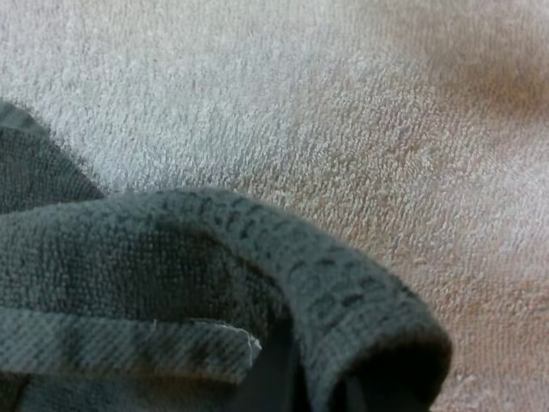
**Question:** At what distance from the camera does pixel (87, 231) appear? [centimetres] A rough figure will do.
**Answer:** Approx. 16 centimetres.

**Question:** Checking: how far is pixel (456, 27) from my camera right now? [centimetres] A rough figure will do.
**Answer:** Approx. 23 centimetres.

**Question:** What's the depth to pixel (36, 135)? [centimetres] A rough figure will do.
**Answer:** Approx. 22 centimetres.

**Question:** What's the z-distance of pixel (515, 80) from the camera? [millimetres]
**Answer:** Approx. 225 millimetres.

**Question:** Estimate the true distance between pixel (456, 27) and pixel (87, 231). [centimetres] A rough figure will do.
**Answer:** Approx. 17 centimetres.

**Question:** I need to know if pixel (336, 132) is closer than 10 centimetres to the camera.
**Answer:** No.

